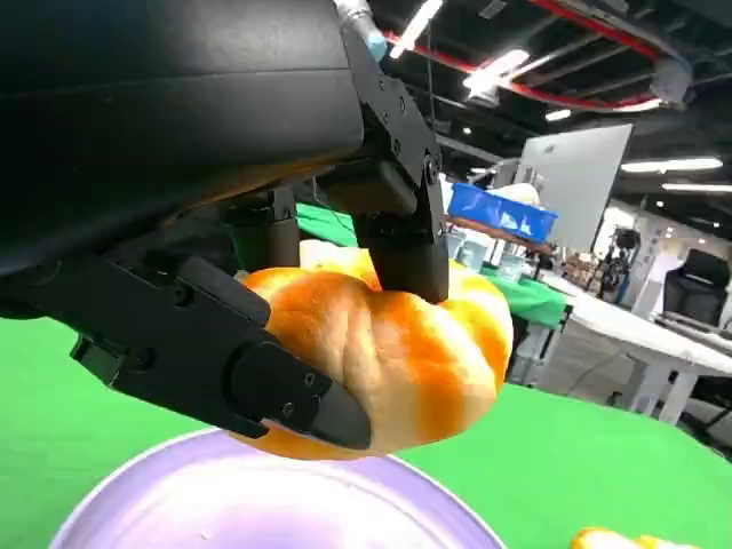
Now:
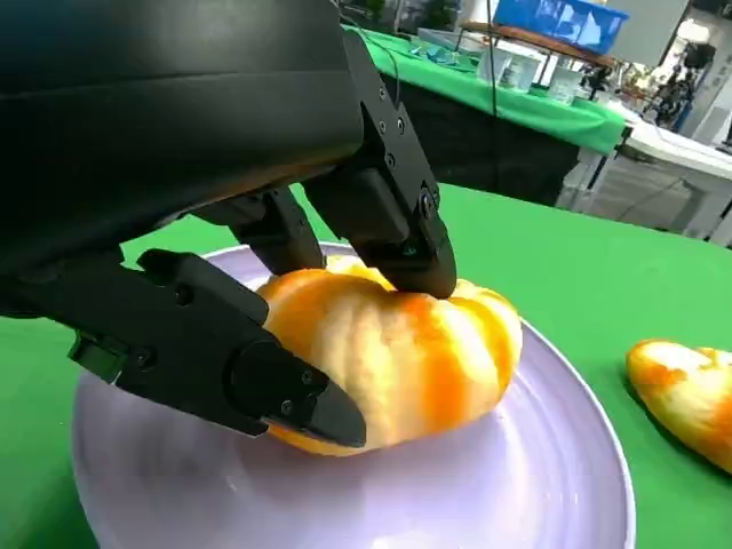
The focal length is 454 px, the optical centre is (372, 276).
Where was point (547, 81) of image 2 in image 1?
[497, 261]
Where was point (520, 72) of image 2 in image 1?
[472, 255]
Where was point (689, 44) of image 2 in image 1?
[617, 228]
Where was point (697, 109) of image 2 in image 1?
[634, 282]
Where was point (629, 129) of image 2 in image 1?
[570, 307]
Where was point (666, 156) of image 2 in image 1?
[607, 330]
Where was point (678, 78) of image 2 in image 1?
[613, 256]
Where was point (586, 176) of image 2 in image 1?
[536, 347]
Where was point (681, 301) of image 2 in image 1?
[627, 482]
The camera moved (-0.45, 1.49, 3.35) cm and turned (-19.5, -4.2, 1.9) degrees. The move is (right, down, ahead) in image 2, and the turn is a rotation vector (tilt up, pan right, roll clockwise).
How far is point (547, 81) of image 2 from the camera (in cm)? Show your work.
In image 1: (497, 261)
Lens distortion: small
With the camera's turn undone = (497, 261) rotated by (19.5, 4.2, -1.9) degrees = (542, 90)
Shift in y = 90 - 81 = 9 px, too small to triangulate
Depth ≈ 87.3 cm
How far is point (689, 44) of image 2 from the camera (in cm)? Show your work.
In image 1: (617, 228)
Lens distortion: small
With the camera's turn undone = (617, 228) rotated by (19.5, 4.2, -1.9) degrees = (687, 42)
Shift in x = 687 - 689 = -2 px, too small to triangulate
Depth ≈ 444.2 cm
